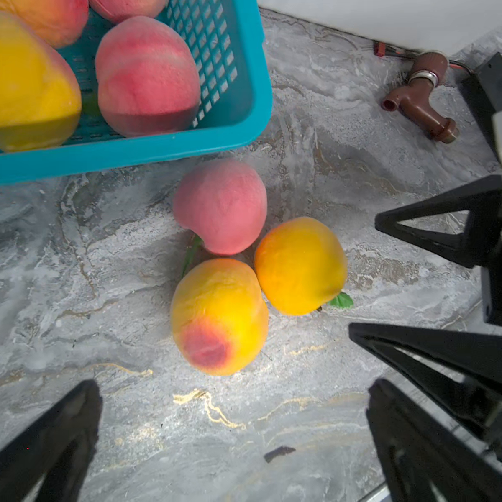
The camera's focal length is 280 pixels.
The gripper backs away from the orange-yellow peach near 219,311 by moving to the right.
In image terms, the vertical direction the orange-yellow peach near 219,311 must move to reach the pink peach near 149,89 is up.
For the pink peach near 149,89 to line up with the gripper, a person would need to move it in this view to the right.
